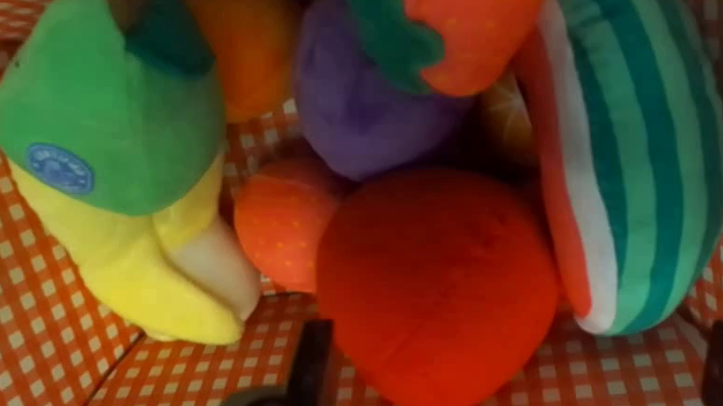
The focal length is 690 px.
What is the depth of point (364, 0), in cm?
15.8
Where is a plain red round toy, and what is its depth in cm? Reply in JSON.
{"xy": [437, 268], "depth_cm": 19.5}
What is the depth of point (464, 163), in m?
0.228
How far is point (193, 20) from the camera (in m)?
0.198
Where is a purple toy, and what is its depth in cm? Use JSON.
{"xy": [375, 126], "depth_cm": 20.7}
